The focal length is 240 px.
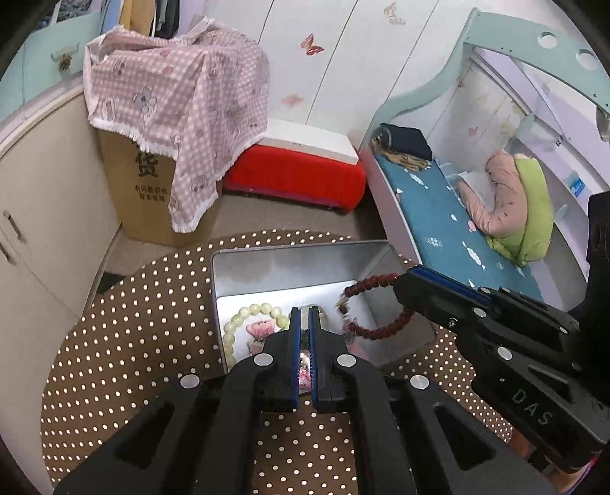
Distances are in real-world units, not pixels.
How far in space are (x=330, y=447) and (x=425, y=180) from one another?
4.522ft

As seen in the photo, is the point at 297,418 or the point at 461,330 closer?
the point at 461,330

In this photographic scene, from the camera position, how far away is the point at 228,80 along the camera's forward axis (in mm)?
576

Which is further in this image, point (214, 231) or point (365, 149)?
point (365, 149)

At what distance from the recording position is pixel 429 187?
3.786ft

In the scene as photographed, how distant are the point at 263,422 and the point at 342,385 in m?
0.12

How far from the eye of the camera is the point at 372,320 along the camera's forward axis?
0.720 ft

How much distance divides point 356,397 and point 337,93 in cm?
146.4

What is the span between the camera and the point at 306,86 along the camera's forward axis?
1092 millimetres

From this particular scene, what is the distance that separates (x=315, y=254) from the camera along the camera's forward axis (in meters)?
0.17

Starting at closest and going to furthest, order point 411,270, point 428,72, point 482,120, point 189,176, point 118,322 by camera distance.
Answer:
point 411,270 → point 118,322 → point 189,176 → point 428,72 → point 482,120

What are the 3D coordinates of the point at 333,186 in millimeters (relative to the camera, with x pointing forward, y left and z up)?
(1255, -151, 382)

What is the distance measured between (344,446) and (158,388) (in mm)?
152

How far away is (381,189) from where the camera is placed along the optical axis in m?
1.12

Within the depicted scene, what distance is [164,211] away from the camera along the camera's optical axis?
828 mm

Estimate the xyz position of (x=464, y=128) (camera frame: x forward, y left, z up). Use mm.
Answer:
(1219, -1128, 906)

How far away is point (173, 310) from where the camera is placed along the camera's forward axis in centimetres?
17.3

